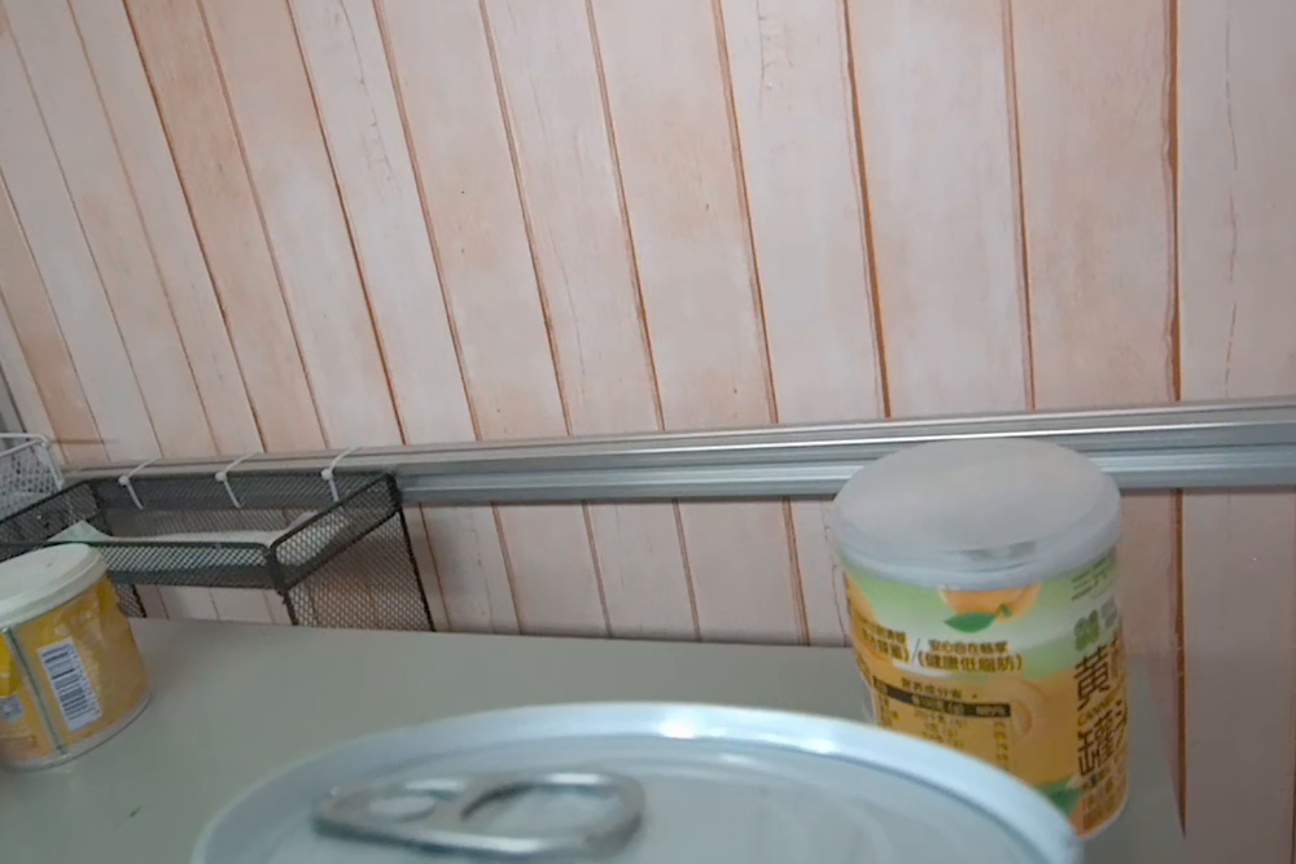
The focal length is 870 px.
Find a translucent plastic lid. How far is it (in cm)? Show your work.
Position in the image: (967, 512)
Edge pixels: (832, 520), (1118, 508)
Size in pixels = √((1118 − 832)² + (520 − 508)²) = 286 px
True size ≈ 7.2 cm
Distance = focal length × true size ÷ size in pixels = 870 × 7.2 ÷ 286 = 21.9 cm
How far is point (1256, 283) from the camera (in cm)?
40.0
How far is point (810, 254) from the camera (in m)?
0.483
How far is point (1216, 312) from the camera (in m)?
0.410
